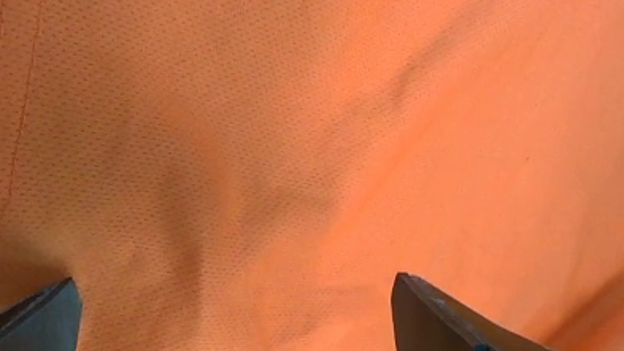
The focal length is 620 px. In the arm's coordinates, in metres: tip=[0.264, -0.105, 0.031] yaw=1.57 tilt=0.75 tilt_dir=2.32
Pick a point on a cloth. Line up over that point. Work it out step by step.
Cloth: at (246, 75)
Going straight down, the gripper lands at: (184, 255)
Gap right in the picture: about 0.019 m
Gap up in the picture: about 0.046 m
Picture right, in the arm's axes = (cos(yaw), sin(yaw)) = (cos(1.57), sin(1.57)) = (0.001, 1.000)
Picture up, in the arm's axes = (-sin(yaw), cos(yaw)) = (-1.000, 0.001)
Move = gap right * picture right + gap up * picture up = 0.019 * (0.001, 1.000) + 0.046 * (-1.000, 0.001) = (-0.046, 0.019) m
Target = tip + move = (0.264, -0.105) + (-0.046, 0.019) = (0.218, -0.086) m
Distance to move = sqrt((-0.046)^2 + 0.019^2) = 0.050 m
Lined up before moving (within 0.02 m)? 0.050 >= 0.02, so no
